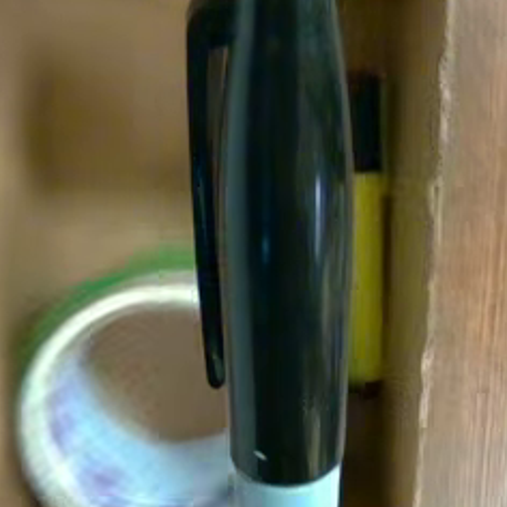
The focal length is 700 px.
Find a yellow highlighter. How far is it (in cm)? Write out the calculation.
Pixel: (366, 87)
Endpoints: (366, 73), (369, 385)
Span in pixels = sqrt((369 - 366)^2 + (385 - 73)^2) = 312 px
Real span: about 11.1 cm
Distance from the camera = focal length * real span / span in pixels = 700 * 11.1 / 312 = 24.9 cm
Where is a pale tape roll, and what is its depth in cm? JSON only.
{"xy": [132, 482], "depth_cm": 25.5}
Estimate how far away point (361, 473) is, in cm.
28.3
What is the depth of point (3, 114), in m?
0.24
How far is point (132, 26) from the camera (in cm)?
24.6
